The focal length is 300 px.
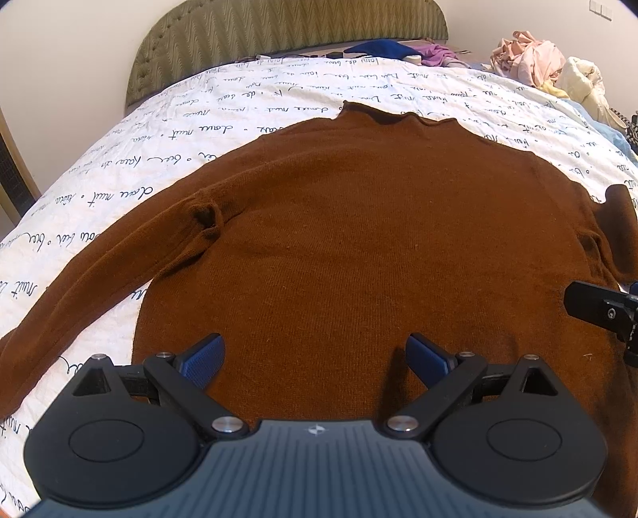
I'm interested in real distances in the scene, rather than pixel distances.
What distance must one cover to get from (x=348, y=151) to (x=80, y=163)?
45.6cm

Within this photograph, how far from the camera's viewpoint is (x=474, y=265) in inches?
7.62

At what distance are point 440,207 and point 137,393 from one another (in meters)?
0.24

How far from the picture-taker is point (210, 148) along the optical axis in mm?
326

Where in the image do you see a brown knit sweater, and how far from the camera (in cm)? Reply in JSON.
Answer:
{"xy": [359, 222], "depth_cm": 22.5}

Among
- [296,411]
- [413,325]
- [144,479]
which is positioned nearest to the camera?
[144,479]

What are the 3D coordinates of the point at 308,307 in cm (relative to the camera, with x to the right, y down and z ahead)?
(-0.4, 2.6, 17.7)

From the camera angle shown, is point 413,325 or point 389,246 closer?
point 413,325

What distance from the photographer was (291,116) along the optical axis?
379 mm

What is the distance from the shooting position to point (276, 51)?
38.23 inches

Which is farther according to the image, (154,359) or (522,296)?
(522,296)

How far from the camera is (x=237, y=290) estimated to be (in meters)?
0.19

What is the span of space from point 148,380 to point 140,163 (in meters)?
0.33

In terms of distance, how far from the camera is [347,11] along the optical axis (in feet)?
3.34

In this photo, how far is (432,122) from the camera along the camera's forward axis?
35.4 cm

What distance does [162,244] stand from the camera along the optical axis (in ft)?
0.68

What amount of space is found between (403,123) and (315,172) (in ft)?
0.53

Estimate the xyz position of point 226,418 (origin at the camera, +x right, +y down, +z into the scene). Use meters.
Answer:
(-0.021, 0.036, 0.061)
